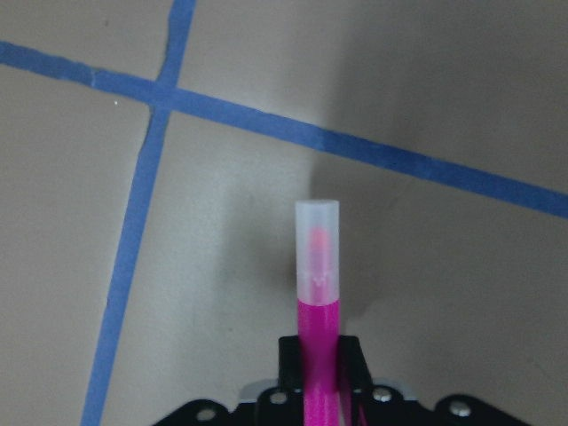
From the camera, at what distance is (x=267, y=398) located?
0.11 metres

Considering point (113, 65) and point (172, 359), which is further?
point (172, 359)

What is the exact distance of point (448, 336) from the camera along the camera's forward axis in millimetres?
190

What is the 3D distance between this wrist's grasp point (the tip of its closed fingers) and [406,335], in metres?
0.05

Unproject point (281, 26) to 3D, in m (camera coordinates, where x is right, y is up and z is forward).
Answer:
(-0.003, 0.078, 0.173)

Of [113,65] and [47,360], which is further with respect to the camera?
[47,360]

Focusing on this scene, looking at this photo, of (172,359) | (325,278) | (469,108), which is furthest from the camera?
(172,359)

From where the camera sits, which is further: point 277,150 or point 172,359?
point 172,359

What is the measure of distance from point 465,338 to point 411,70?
12.3 cm

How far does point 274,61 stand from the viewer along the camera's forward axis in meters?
0.17

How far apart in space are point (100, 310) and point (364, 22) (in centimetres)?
17.9

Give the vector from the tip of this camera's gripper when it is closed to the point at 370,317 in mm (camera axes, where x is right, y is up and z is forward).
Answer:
(27, 9, 31)

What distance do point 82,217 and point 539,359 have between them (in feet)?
0.73

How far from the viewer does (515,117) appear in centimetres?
17.3

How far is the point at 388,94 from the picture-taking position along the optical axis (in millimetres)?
174

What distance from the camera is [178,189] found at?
0.616 ft

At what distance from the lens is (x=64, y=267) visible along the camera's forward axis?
19.8 cm

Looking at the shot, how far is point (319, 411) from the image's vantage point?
0.15 metres

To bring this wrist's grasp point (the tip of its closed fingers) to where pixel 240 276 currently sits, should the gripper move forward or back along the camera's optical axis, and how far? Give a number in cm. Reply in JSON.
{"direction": "forward", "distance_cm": 3.3}

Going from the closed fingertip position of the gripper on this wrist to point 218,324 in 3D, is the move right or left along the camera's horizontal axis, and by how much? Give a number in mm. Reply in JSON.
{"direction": "left", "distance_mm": 45}

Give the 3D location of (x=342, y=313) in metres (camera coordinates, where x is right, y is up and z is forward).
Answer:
(0.025, -0.048, 0.193)

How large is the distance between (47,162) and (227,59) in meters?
0.10

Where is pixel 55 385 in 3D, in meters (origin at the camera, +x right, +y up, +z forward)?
(-0.119, -0.089, 0.209)

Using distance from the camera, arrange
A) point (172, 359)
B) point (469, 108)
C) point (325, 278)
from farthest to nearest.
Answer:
point (172, 359) → point (469, 108) → point (325, 278)

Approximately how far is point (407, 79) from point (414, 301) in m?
0.10

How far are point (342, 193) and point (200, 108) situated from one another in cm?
7.3

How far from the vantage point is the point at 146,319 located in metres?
0.20
